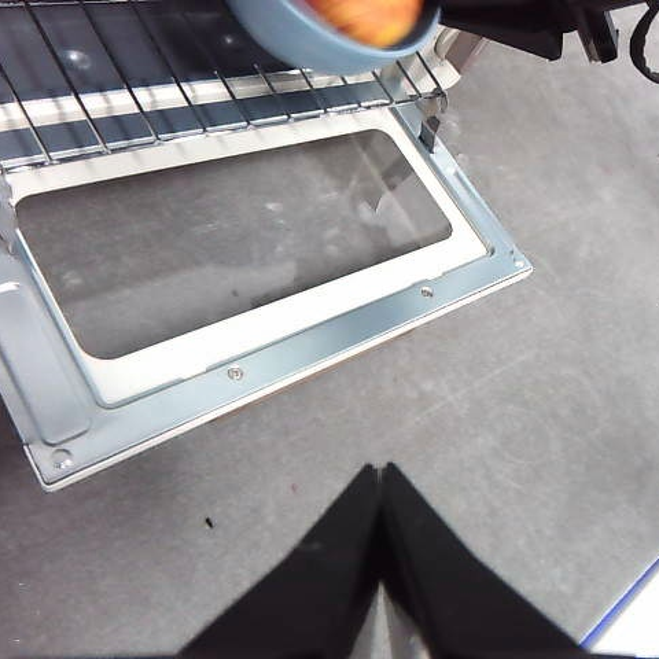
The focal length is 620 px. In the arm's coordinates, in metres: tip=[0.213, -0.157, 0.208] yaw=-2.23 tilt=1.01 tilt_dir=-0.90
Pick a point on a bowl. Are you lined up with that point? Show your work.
Bowl: pixel (293, 33)
Where the gripper would land if lowered vertically: (224, 638)
Error right in the image: about -0.023 m, ignoring height (the point only appears right of the landing spot because of the viewpoint)
Error up in the image: about 0.255 m
Image right, in the arm's axes = (cos(yaw), sin(yaw)) = (cos(-2.23), sin(-2.23)) = (-0.612, -0.790)
Image up, in the arm's axes = (-sin(yaw), cos(yaw)) = (0.790, -0.612)
Move = error right * image right + error up * image up = -0.023 * (-0.612, -0.790) + 0.255 * (0.790, -0.612) = (0.216, -0.138) m
New position = tip + move = (0.213, -0.157) + (0.216, -0.138) = (0.429, -0.295) m
Length of the move = sqrt(0.216^2 + (-0.138)^2) = 0.256 m
Lined up (within 0.02 m)? 0.256 >= 0.02, so no
